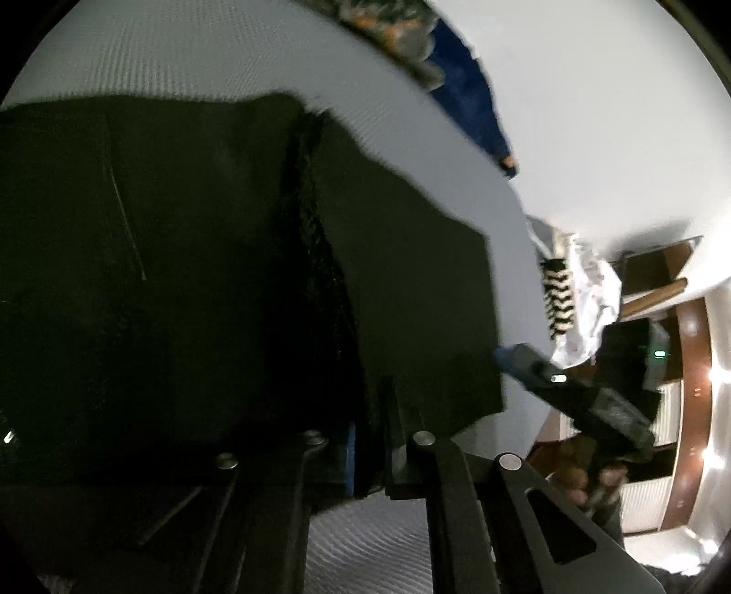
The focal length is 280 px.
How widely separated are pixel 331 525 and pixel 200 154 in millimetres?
239

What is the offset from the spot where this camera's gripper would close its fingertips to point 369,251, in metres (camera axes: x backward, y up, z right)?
(-0.057, 0.074, 0.003)

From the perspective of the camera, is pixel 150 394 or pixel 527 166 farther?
pixel 527 166

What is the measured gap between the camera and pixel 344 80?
0.762 ft

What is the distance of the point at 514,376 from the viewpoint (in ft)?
0.610

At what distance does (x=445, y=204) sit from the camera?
32.3 cm

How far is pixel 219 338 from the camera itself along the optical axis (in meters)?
0.119

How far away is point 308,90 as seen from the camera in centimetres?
19.4

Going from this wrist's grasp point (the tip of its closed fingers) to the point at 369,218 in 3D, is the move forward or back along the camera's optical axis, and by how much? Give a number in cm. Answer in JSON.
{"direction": "forward", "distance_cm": 6.3}

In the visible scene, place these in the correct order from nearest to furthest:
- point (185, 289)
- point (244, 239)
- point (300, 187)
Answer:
point (185, 289)
point (244, 239)
point (300, 187)

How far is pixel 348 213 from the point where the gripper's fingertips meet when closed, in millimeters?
110

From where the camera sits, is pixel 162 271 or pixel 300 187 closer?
pixel 162 271

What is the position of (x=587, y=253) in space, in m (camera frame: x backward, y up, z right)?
(-1.027, 0.266, 1.067)

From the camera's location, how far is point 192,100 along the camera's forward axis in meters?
0.112

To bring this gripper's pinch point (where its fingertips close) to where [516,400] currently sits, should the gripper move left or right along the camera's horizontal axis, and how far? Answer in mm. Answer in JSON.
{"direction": "right", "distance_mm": 229}

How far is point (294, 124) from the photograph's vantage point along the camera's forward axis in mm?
154

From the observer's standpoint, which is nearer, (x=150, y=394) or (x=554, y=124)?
(x=150, y=394)

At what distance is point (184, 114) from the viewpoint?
0.109 m

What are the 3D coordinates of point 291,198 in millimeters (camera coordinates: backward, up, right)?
(-153, 65, -44)

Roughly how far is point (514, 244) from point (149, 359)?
0.615 meters

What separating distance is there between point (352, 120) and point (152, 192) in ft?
0.650

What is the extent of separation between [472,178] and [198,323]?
465 millimetres

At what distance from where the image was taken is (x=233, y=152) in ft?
0.420

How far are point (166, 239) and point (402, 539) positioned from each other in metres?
0.276

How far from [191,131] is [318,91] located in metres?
0.145

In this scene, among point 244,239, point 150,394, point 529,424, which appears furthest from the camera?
point 529,424

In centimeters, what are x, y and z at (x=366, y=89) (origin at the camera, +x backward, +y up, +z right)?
(-25.5, 25.5, 0.1)
